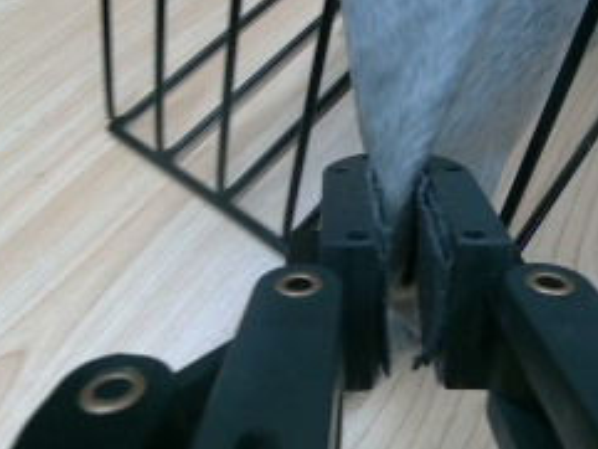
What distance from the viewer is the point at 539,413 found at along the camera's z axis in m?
0.069

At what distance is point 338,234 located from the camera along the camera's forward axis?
0.084 meters

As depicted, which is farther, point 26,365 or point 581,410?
point 26,365

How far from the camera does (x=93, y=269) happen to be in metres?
0.195

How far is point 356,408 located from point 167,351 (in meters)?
0.062

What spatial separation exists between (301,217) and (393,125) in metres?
0.087

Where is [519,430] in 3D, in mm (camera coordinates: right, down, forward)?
(30, 28, 70)

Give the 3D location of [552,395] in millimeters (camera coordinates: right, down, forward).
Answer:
(28, 19, 57)

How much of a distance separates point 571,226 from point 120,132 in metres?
0.175

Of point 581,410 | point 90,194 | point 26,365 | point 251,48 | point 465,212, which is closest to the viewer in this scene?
point 581,410

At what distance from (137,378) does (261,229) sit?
127mm

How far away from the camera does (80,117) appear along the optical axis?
0.773 ft

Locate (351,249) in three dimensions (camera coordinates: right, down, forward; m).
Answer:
(0.008, 0.004, 0.081)

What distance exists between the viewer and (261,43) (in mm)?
243

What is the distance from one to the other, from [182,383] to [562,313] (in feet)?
0.151

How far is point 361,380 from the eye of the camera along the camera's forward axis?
3.44 inches

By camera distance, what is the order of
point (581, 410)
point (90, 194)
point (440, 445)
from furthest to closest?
point (90, 194) > point (440, 445) > point (581, 410)

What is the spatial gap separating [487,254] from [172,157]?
0.523ft

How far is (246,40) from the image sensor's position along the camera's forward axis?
0.803ft

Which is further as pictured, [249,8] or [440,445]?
[249,8]

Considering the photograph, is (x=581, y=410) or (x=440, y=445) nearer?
(x=581, y=410)

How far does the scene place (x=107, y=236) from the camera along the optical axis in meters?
0.201

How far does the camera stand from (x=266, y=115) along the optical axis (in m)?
0.219
